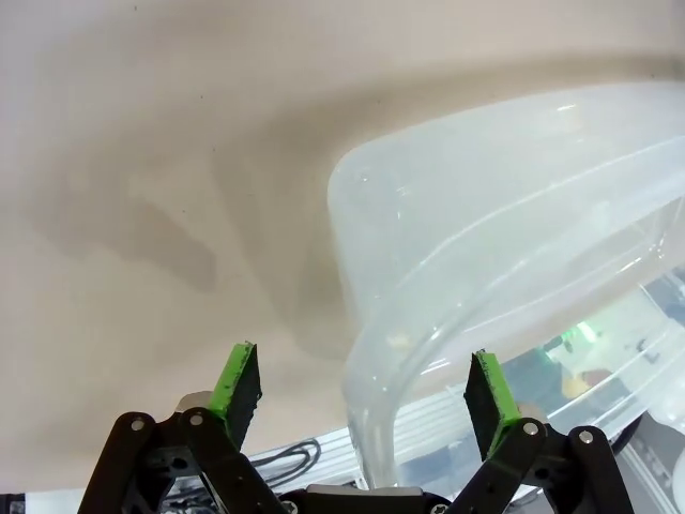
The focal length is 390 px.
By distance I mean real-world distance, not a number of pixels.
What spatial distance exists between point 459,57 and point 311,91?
2.40 inches

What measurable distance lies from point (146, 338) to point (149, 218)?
0.07 m

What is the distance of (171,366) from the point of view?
0.600ft

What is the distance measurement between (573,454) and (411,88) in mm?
135

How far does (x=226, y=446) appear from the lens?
0.09 meters

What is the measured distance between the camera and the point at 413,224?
174mm

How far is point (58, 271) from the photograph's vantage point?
134mm

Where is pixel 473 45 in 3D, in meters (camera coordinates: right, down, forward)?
(0.052, -0.087, 0.132)

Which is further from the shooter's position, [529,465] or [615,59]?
[615,59]

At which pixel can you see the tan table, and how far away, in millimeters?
[150, 139], 119 millimeters

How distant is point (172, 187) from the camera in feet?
0.43

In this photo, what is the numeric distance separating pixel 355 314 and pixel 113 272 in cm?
11.7

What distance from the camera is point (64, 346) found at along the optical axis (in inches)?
6.10

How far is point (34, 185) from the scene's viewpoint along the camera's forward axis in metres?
0.11

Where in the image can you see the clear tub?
(504, 203)

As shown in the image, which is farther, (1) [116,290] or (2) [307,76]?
(1) [116,290]

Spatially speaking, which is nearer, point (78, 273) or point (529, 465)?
point (529, 465)

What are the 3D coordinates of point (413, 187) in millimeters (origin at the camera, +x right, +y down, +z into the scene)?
(31, -32, 164)

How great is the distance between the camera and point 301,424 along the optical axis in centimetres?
24.7
